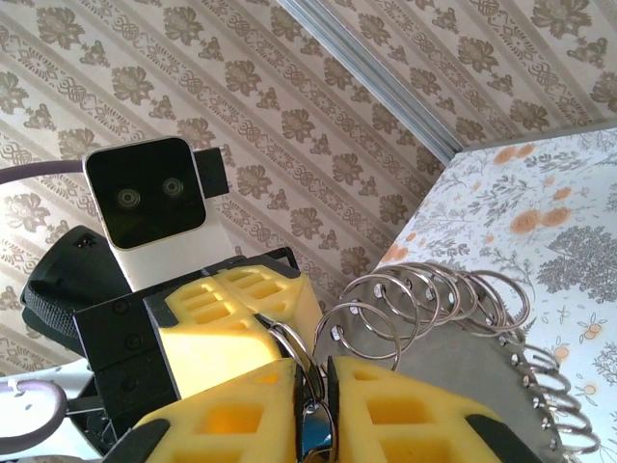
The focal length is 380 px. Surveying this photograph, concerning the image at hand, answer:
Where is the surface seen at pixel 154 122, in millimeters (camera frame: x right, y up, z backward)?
(-283, 195, -676)

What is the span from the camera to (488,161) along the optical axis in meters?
0.67

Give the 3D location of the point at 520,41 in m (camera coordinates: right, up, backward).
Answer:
(0.286, 0.259, -0.511)

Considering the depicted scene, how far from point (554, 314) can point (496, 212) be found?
211mm

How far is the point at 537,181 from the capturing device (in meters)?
0.53

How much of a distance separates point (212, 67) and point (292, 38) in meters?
0.17

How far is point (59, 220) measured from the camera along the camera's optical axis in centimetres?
64.8

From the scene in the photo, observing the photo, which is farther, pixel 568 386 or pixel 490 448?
pixel 568 386

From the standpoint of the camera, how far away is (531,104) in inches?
23.30

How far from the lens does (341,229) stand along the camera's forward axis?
79.4cm

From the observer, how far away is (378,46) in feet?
2.34

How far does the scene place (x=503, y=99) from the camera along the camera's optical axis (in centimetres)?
62.4

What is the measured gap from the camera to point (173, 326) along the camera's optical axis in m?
0.11

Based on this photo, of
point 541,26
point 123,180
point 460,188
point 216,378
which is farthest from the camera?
point 460,188

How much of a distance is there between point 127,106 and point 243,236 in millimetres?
311

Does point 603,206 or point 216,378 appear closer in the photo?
point 216,378

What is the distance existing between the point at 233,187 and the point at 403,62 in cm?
39.9

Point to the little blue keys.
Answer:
[312, 437]
